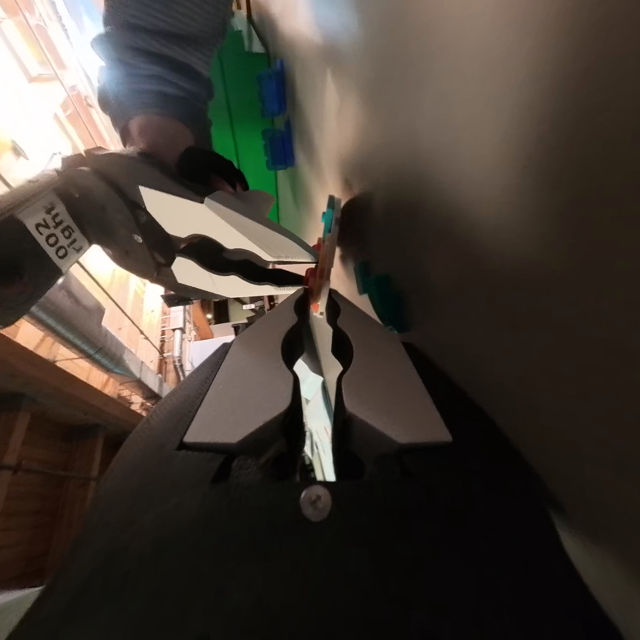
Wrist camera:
The 3D distance between point [311, 443] and point [375, 418] comes to forty-eight centimetres.
Checking point [311, 443] against point [35, 424], the farther from the camera turns out to be point [35, 424].
Along the optical axis, point [126, 234] is offset behind point [375, 418] by ten centimetres.
Between point [497, 498] and point [131, 266], the object deeper in the scene is point [131, 266].
